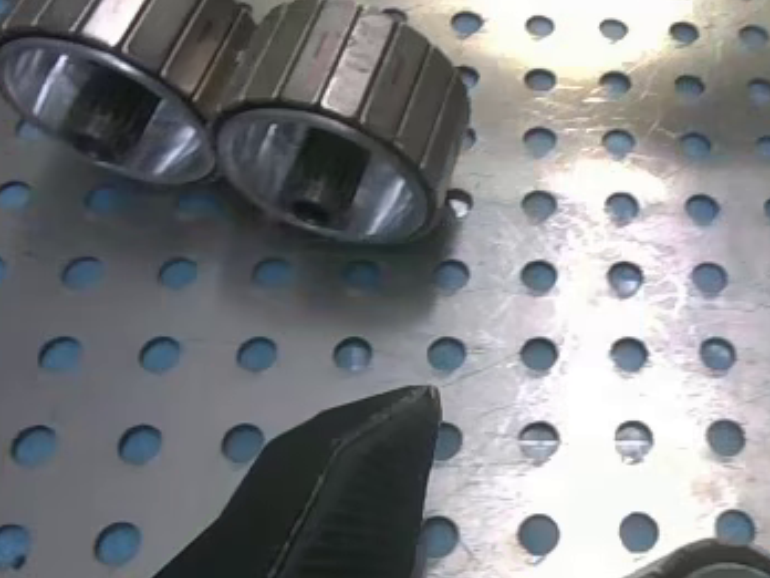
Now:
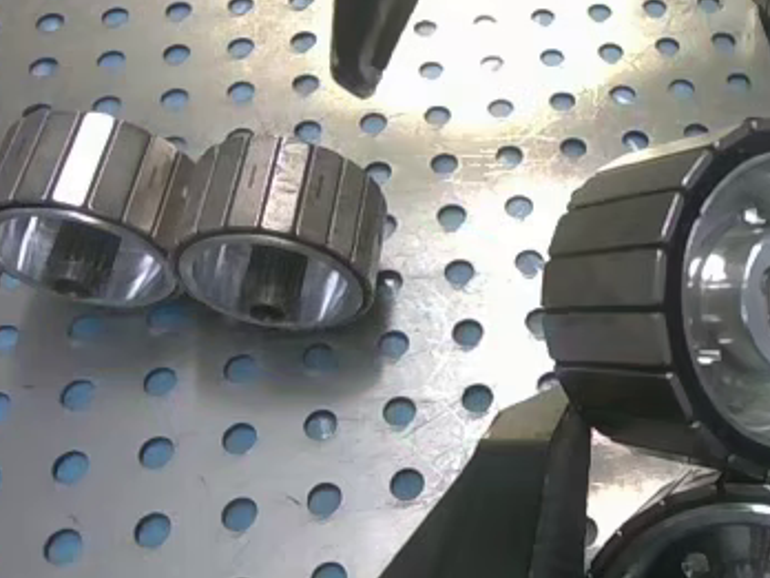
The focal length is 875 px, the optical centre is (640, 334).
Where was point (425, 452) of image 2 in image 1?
[470, 407]
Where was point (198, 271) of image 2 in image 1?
[239, 149]
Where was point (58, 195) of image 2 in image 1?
[90, 30]
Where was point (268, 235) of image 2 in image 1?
[327, 117]
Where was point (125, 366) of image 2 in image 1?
[141, 250]
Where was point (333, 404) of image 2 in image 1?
[370, 332]
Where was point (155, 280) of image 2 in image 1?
[192, 156]
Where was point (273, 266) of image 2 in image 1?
[327, 158]
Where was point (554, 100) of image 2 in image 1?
[674, 30]
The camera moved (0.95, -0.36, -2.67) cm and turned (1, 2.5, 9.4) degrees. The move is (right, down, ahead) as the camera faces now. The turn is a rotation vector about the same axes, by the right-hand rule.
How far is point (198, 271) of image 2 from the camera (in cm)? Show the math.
Match in image 1: (239, 149)
Lens distortion: small
Without the rotation = (239, 149) rotated by (-1, -2.5, -9.4) degrees = (169, 233)
Shift in y = 233 - 271 = -38 px
Pixels from centre = 233 - 334 = -101 px
Depth = (focal length * move down - pixels from centre * move ahead) / shift = (875 * (-0.36) - (-101) * (-2.67)) / (-38) = (-315 - 269.67) / (-38) = -584.67 / (-38) = 15.4 cm
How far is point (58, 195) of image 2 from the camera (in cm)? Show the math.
Match in image 1: (90, 30)
Lens distortion: too large to triangulate
Depth: about 14.5 cm
